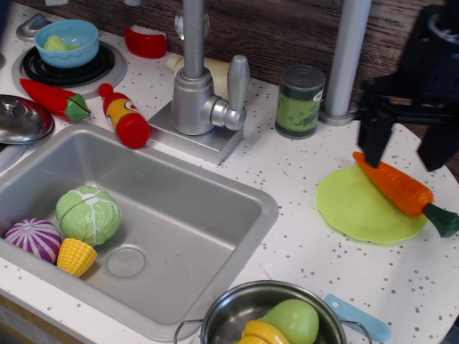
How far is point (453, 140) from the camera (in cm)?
39.4
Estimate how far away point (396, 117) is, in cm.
37.8
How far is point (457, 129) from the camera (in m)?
0.39
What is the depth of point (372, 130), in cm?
38.4
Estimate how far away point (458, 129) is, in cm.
38.8
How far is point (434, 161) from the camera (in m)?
0.41
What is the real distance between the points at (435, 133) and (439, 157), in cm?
2.0
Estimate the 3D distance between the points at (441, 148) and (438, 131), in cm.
1.6
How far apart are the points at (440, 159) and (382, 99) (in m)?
0.07
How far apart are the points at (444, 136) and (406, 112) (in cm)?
4.1
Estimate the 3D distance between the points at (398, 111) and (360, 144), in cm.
4.4
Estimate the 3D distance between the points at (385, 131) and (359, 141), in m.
0.04
